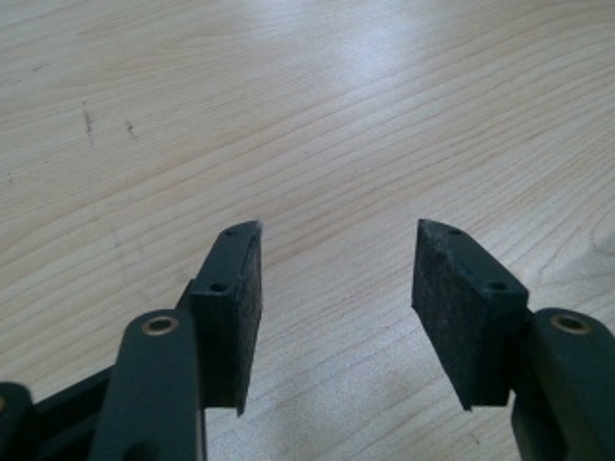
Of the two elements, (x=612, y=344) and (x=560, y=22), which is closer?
(x=612, y=344)

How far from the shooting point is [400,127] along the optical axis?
205mm

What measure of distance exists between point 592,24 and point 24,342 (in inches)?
12.87

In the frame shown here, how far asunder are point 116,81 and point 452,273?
0.236 meters

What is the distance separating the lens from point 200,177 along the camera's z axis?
0.643 feet

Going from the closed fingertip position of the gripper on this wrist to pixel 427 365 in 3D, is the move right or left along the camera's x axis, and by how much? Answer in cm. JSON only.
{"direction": "right", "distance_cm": 3.4}

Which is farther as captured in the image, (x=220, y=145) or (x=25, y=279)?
(x=220, y=145)

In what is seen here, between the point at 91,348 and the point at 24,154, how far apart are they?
0.125 meters

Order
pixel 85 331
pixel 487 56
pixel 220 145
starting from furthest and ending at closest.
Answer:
pixel 487 56
pixel 220 145
pixel 85 331

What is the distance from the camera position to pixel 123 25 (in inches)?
11.06

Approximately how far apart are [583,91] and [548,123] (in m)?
0.032

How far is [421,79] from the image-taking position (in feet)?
0.738

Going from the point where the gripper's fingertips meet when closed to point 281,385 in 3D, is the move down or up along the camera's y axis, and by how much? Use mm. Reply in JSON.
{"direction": "down", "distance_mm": 44}

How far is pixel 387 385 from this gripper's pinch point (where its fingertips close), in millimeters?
53

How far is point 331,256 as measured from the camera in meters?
0.167

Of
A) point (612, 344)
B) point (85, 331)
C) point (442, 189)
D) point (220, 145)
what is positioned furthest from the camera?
point (220, 145)

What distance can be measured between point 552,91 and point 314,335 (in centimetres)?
17.4

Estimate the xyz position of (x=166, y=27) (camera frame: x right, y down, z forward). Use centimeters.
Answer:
(-9.5, -13.5, 27.5)

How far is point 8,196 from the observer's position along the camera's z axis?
0.648 feet

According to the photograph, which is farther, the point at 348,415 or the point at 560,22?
the point at 560,22

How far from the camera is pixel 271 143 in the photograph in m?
0.205

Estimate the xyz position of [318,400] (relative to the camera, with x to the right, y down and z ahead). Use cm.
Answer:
(0.3, 5.6, 13.6)

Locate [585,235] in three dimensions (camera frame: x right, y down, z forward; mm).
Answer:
(108, 2, 164)

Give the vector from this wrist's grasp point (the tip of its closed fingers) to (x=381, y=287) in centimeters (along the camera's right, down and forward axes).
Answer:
(2.1, 1.4, 4.4)

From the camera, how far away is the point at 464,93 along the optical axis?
0.709 feet

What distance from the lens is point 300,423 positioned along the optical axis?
0.435 feet
